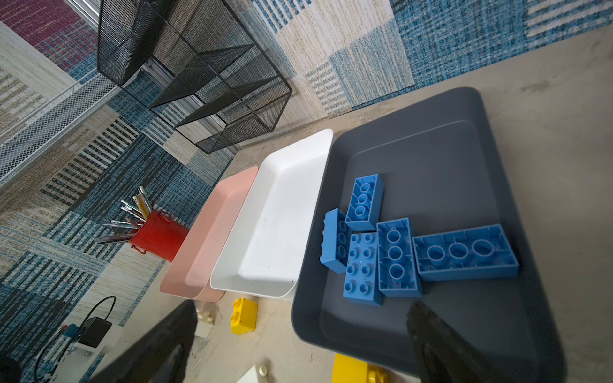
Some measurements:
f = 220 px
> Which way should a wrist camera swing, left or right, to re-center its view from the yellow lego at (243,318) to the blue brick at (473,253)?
right
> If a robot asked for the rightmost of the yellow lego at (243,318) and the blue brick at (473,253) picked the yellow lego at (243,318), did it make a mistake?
yes
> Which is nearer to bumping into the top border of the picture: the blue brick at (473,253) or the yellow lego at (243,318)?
the blue brick
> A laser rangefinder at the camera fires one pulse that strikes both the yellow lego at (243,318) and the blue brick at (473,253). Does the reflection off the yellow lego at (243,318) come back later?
yes
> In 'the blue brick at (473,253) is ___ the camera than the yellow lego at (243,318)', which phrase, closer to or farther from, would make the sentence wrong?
farther from
